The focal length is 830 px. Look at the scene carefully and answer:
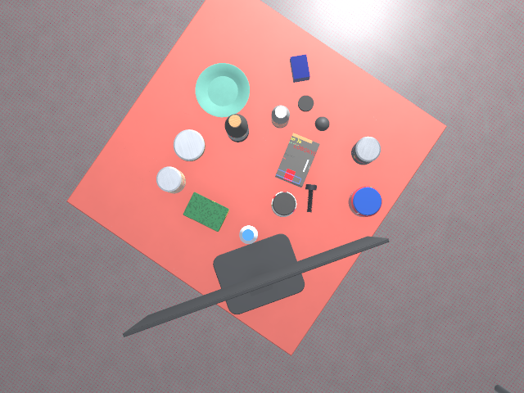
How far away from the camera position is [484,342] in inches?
120.48

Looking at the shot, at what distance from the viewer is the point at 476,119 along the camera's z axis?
3090 mm

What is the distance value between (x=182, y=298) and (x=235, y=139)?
3.395 feet

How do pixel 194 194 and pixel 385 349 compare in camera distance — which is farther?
pixel 385 349

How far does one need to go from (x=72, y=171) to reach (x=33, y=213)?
0.692ft

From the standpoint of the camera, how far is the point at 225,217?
2257 millimetres

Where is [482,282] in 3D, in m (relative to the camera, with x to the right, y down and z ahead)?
(0.816, 0.319, 3.068)

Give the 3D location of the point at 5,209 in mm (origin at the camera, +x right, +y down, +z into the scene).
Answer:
(-956, 47, 3092)

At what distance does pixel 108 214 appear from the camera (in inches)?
89.70

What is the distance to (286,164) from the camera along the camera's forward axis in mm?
2213

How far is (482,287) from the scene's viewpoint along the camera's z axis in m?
3.068

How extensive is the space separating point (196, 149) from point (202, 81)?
190 millimetres

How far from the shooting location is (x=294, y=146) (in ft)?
7.265

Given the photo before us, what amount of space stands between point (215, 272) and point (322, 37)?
121.6 centimetres

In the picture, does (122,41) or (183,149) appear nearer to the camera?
(183,149)

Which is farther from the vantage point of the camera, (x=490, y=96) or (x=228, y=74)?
(x=490, y=96)

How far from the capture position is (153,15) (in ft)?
10.214
